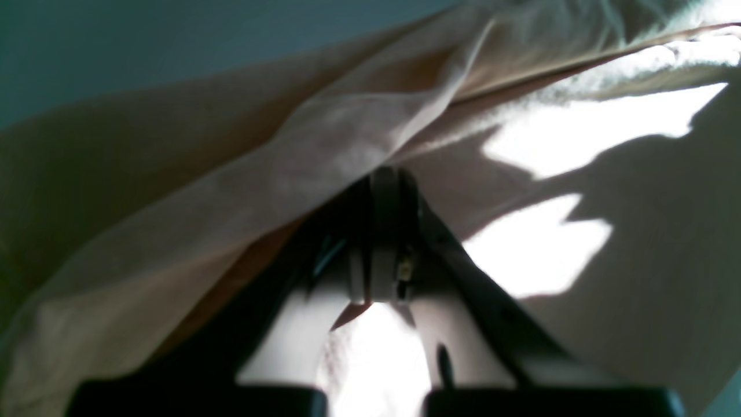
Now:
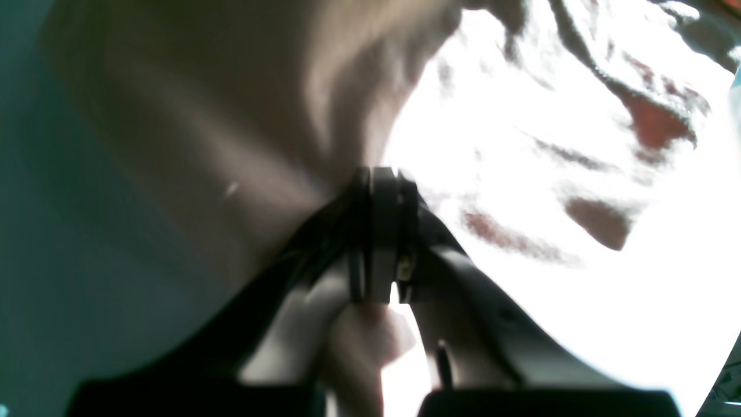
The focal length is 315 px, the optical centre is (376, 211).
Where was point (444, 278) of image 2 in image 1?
on the gripper
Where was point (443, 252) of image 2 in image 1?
on the gripper
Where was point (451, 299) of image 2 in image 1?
on the gripper
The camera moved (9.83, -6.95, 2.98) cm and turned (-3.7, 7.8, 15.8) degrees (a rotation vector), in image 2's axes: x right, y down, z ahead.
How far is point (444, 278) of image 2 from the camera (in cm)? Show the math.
In image 1: it moves with the camera, so can't triangulate
Estimated depth ≈ 7.4 cm
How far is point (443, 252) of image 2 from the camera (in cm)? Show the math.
In image 1: it moves with the camera, so can't triangulate
Estimated depth ≈ 8.0 cm
